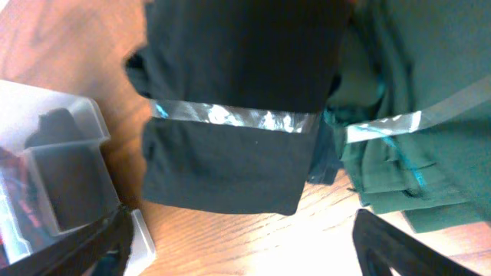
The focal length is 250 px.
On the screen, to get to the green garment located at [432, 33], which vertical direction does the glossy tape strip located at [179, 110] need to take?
Up
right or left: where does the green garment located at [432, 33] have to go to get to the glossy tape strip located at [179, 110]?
Left
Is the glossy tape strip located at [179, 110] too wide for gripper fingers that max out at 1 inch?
No
